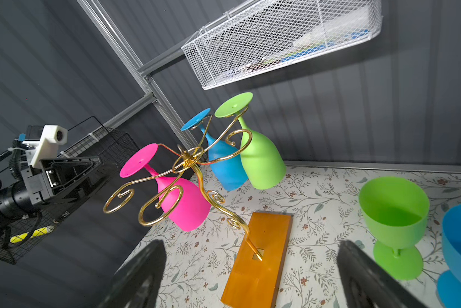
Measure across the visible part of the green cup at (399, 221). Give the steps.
True size ≈ 18.1 cm
Edge pixels: (387, 176), (414, 278)
Size in the image = sqrt((414 - 387)^2 + (278 - 176)^2) = 106 px
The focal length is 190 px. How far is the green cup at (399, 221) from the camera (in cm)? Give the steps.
Depth = focal length * true size / size in the image = 190 * 18.1 / 106 = 32.4 cm
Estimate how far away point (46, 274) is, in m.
0.570
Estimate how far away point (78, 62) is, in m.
0.640
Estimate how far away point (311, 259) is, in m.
0.416
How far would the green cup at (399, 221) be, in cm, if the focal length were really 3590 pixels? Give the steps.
Depth = focal length * true size / size in the image = 3590 * 18.1 / 106 = 613.0 cm
